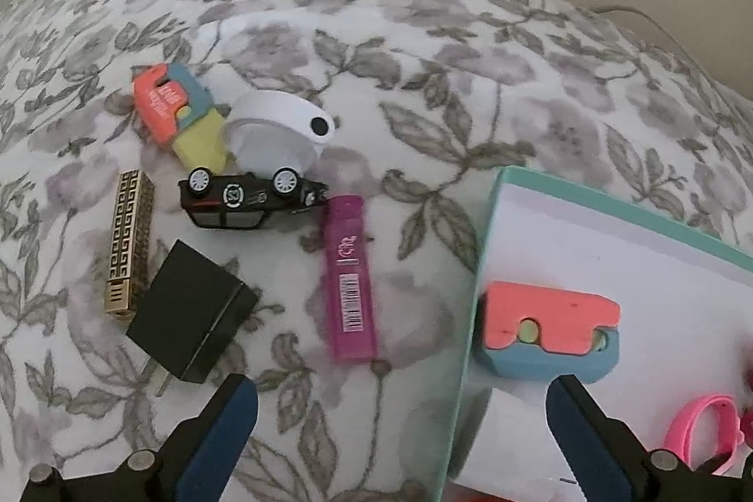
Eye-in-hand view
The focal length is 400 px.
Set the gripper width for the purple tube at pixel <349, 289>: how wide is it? 2.0 cm
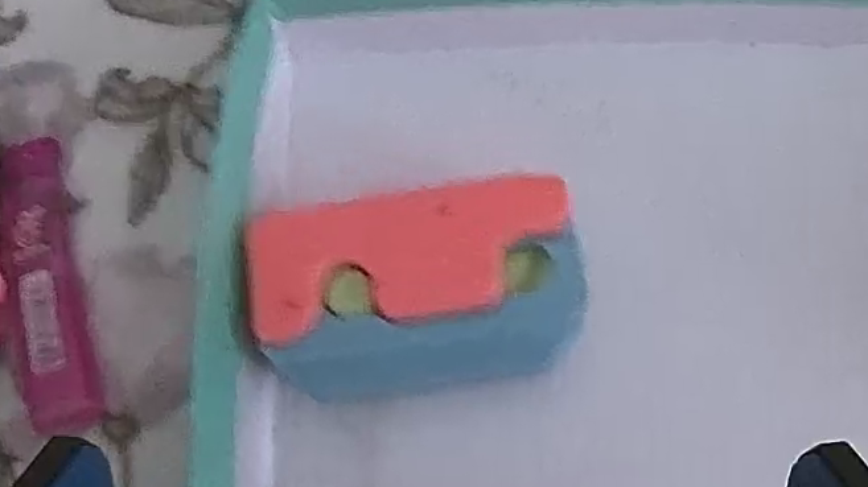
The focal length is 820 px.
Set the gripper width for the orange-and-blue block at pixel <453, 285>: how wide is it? 4.2 cm
